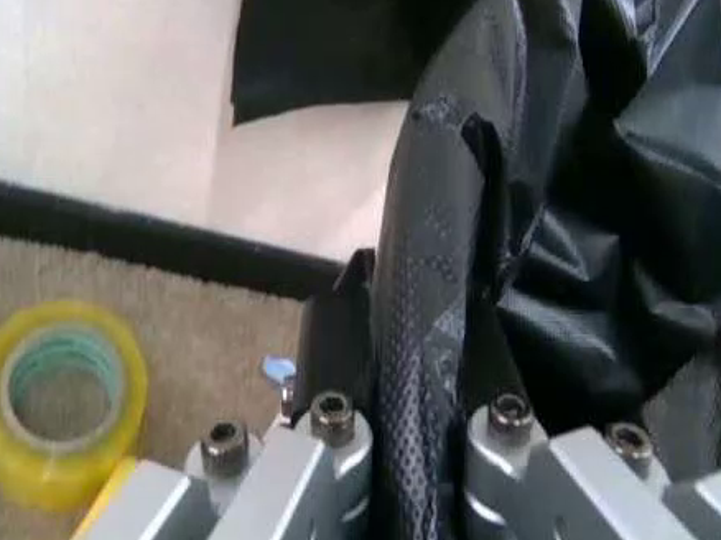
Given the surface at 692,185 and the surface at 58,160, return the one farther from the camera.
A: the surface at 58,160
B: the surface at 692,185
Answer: A
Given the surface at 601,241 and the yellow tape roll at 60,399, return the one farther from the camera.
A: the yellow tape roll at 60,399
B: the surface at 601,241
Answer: A
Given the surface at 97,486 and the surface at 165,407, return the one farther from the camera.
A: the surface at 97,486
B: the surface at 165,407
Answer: B
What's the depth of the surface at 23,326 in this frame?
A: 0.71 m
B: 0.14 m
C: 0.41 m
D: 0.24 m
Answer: C
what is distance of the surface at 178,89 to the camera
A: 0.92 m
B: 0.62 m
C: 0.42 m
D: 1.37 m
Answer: C
